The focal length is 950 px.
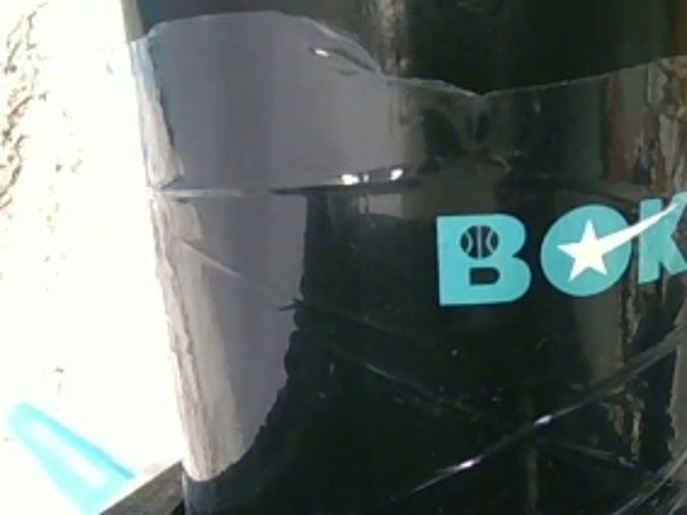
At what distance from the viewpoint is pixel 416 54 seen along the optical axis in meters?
0.076

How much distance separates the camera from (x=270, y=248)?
0.277 feet

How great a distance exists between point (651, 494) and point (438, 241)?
34mm

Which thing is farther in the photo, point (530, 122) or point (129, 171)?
point (129, 171)

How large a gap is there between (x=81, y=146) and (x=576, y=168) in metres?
0.311

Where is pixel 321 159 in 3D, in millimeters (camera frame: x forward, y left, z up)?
(80, 2, 8)

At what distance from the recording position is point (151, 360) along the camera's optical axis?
335 millimetres

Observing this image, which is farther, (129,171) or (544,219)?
(129,171)

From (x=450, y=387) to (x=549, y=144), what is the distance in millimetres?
22

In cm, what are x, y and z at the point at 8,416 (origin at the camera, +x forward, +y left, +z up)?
(30.0, 9.9, -4.8)

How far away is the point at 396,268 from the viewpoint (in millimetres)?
80

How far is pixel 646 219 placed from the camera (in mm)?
82

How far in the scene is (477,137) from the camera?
3.03 inches

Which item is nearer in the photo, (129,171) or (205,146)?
(205,146)

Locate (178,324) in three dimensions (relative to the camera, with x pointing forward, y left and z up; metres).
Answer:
(0.097, 0.016, -0.007)

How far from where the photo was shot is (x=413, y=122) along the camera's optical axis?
0.077 meters

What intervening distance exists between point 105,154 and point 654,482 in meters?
0.305

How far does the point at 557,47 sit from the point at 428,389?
0.030m

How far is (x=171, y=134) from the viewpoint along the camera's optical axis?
9.0 centimetres

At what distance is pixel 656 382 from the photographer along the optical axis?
3.40 inches
